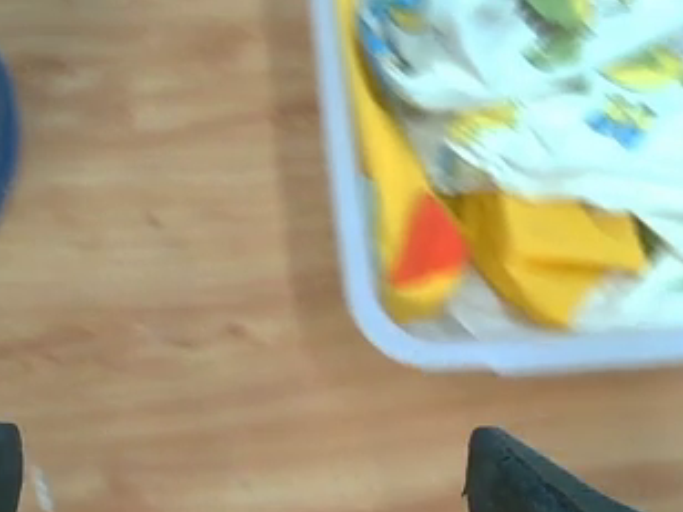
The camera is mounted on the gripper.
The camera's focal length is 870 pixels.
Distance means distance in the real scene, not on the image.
> Could you work out the distance between the spot at <307, 473> and the spot at <327, 406>? Use a full sentence.
The vector from the spot at <307, 473> to the spot at <327, 406> has a length of 3.9 cm.
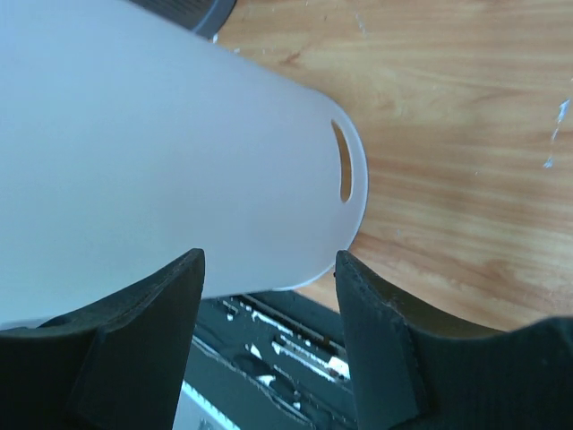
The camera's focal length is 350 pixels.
> Could you work out the distance between the spot at <298, 158> and the spot at <564, 179>? Use a full sentence.
The vector from the spot at <298, 158> to the spot at <564, 179> has a length of 15.9 cm.
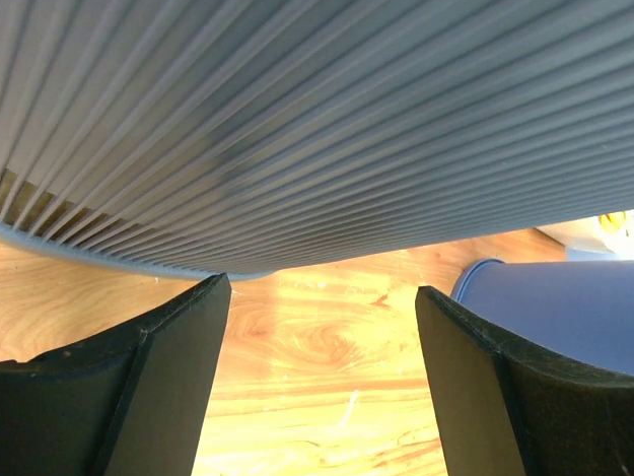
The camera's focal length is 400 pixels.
> Could you work out the distance between the spot at <623, 271> and the spot at <101, 271>? Use a full sentence.
The vector from the spot at <623, 271> to the spot at <101, 271> has a length of 43.3 cm.
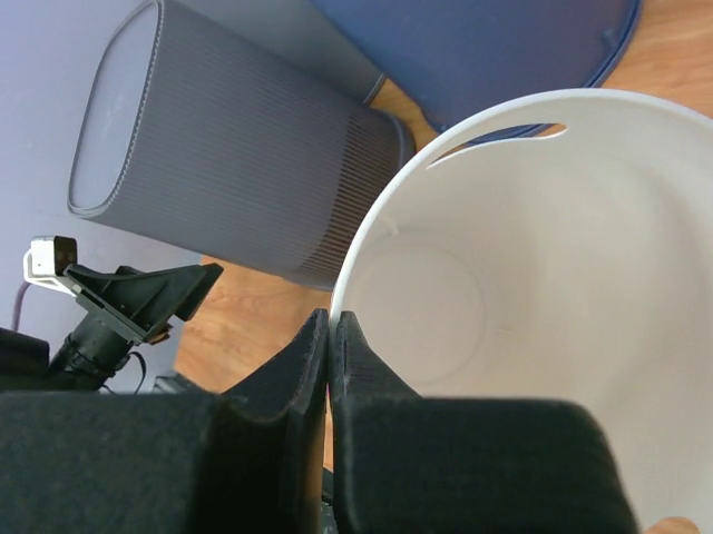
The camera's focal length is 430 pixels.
> Could you work out the distance between the spot at <133, 447> and the spot at <303, 47>? Use a full sentence.
The vector from the spot at <133, 447> to the spot at <303, 47> has a length of 56.5 cm.
